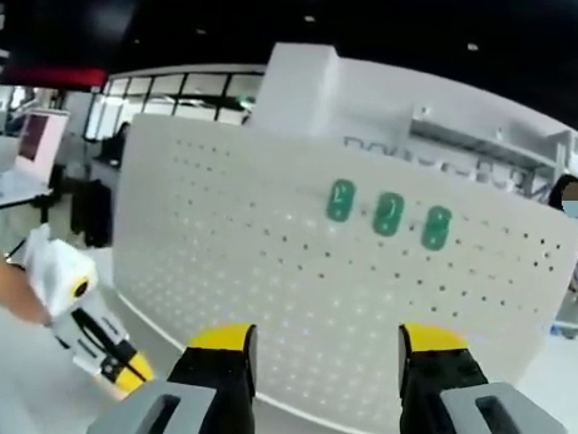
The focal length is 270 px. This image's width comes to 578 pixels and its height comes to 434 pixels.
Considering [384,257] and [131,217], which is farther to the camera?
[131,217]

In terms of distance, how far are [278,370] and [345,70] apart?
299.1 centimetres

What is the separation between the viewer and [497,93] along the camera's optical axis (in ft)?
6.48

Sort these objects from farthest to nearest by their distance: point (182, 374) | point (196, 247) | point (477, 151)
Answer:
point (477, 151)
point (196, 247)
point (182, 374)

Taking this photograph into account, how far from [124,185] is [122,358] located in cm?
32.7

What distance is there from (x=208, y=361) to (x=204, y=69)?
15.177 ft

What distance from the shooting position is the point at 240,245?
0.33 m

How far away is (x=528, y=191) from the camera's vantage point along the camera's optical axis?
1.90m

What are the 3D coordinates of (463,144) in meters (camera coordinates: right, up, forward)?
(1.608, 0.666, 2.026)

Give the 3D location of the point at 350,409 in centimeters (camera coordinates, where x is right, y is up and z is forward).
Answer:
(7.2, -26.3, 28.5)

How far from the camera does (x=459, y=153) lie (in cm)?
219.2

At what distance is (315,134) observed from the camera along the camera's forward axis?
2.66m

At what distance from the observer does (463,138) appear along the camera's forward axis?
74.05 inches

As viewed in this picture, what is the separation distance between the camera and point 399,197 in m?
0.25

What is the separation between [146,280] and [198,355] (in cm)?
40.7

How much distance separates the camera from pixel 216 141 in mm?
334

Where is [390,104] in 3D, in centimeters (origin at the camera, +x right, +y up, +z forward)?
(102.8, 116.4, 243.2)

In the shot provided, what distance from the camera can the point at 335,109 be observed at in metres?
2.65

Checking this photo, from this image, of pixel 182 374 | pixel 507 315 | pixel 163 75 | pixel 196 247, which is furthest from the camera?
pixel 163 75

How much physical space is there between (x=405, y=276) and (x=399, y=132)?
2547 millimetres

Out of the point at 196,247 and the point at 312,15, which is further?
the point at 312,15

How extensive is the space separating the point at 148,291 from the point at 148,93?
5.42m

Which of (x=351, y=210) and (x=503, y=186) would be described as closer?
(x=351, y=210)
